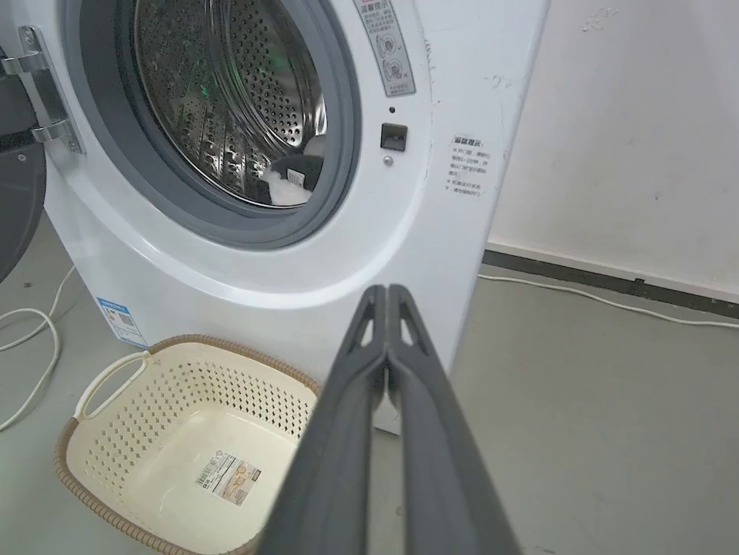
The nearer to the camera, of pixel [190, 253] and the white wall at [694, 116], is pixel [190, 253].
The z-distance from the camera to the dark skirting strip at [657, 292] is 83 centimeters.
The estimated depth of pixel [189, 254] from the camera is 53 centimeters.
